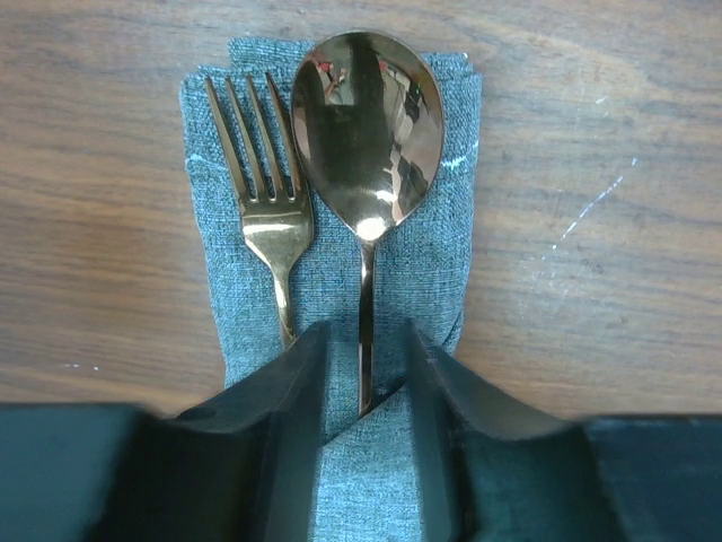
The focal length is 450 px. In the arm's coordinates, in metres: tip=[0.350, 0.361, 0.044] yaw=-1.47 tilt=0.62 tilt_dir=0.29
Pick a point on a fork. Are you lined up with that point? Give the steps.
Fork: pixel (276, 219)
Where the gripper would land if it went straight down: (365, 331)
Gap right in the picture ≈ -0.027 m
Gap up in the picture ≈ 0.038 m
Picture right, in the arm's axes = (cos(yaw), sin(yaw)) = (cos(-1.47), sin(-1.47)) = (0.101, -0.995)
Picture up, in the arm's axes = (-sin(yaw), cos(yaw)) = (0.995, 0.101)
Move = gap right × picture right + gap up × picture up = -0.027 × (0.101, -0.995) + 0.038 × (0.995, 0.101) = (0.035, 0.031) m
Target = tip + move = (0.350, 0.361) + (0.035, 0.031) = (0.385, 0.392) m
Length of the move = √(0.035² + 0.031²) = 0.047 m
Lined up (within 0.02 m)? 0.047 ≥ 0.02, so no
